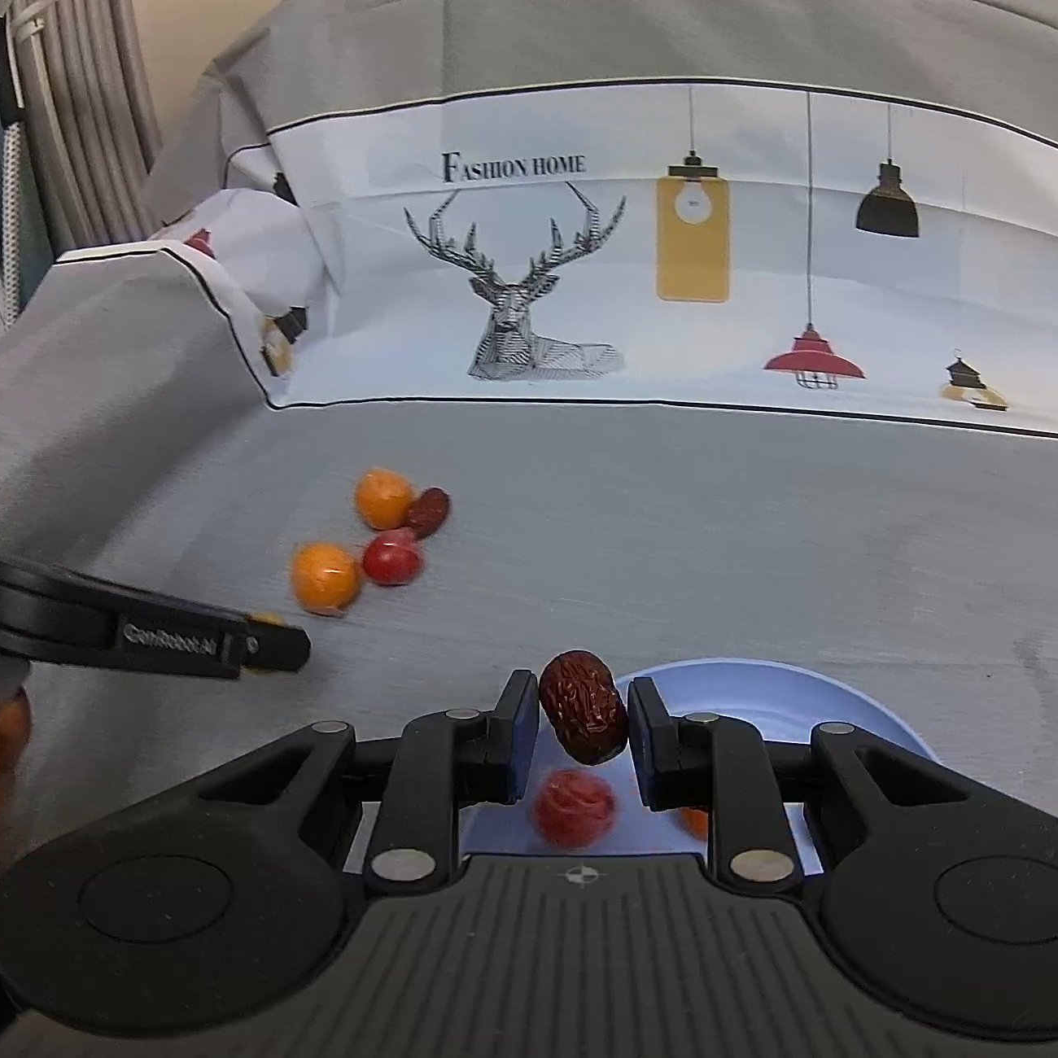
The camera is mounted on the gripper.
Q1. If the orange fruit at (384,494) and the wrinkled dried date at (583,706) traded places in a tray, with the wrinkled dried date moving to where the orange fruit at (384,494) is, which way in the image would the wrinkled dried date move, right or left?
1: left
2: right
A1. 1

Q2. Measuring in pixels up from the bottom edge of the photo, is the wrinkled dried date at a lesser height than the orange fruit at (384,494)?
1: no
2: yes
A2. 2

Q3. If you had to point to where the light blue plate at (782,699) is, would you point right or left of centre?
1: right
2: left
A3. 1

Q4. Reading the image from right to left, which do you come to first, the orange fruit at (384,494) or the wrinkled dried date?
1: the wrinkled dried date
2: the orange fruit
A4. 1

